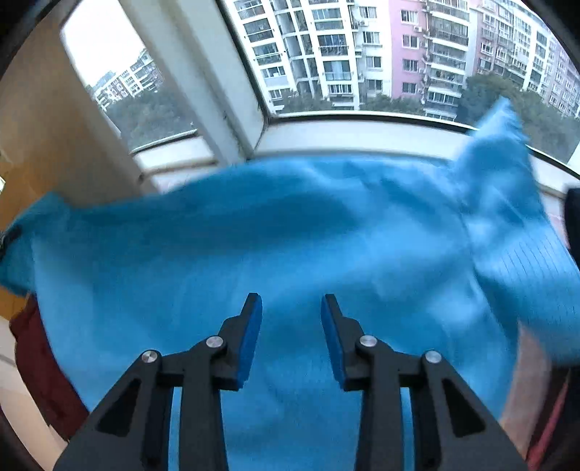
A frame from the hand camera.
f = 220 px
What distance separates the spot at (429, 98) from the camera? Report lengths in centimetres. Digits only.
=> 15.7
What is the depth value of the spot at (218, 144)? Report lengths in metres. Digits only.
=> 0.213
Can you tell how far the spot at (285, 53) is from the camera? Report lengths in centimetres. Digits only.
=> 15.3
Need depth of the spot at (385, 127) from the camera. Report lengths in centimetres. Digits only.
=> 19.9
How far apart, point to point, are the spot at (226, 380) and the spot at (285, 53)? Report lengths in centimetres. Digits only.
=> 24.1
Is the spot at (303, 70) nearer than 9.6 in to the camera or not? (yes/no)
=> yes
